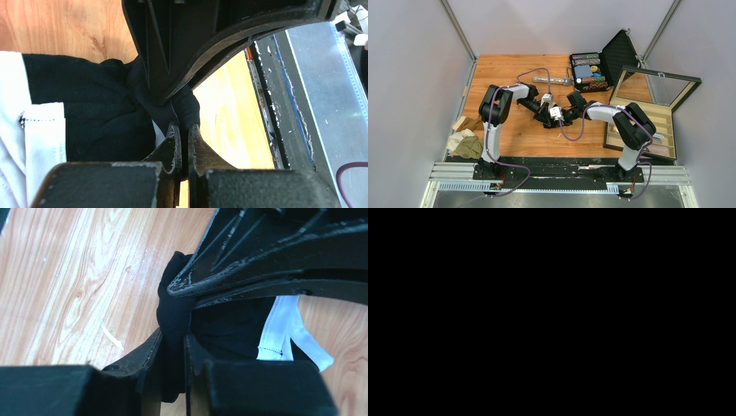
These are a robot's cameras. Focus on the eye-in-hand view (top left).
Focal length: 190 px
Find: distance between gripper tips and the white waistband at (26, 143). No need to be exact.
Close to 4 inches.
